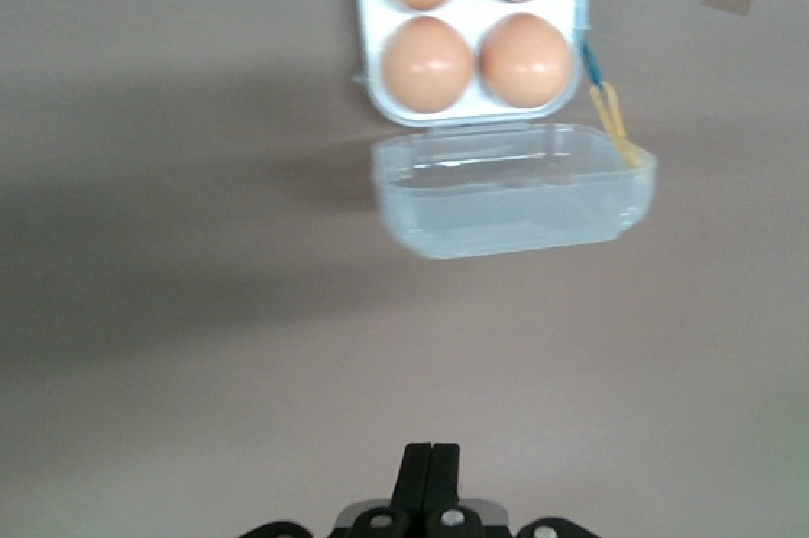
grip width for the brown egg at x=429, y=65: 38 millimeters.
